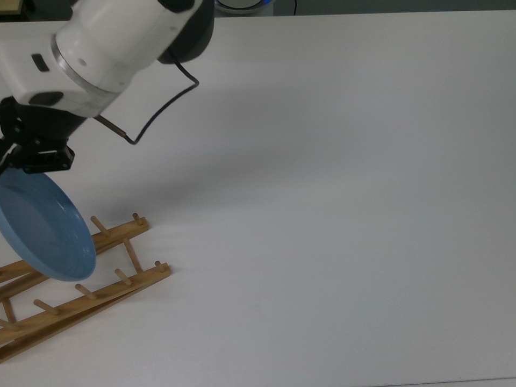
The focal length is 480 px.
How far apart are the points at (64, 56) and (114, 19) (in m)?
0.07
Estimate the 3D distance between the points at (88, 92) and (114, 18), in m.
0.09
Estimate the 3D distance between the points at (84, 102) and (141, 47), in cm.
9.4
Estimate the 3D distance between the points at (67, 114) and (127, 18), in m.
0.14
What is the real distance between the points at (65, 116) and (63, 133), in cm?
3.0
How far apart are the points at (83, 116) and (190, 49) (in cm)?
15.0
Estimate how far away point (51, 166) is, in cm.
60.1
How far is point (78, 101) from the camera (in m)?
0.50
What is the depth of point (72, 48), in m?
0.48
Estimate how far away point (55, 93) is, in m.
0.48
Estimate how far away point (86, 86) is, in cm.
49.4
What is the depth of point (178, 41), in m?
0.57
